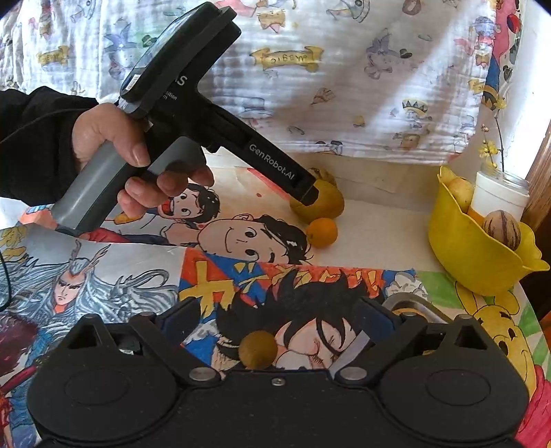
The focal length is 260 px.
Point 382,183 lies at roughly 372 mm from the camera.
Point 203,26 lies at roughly 101 mm from the camera.
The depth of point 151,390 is 45 mm.
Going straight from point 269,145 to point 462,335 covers 140 mm.
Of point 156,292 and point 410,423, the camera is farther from point 156,292.
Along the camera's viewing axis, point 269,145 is 149 mm out.
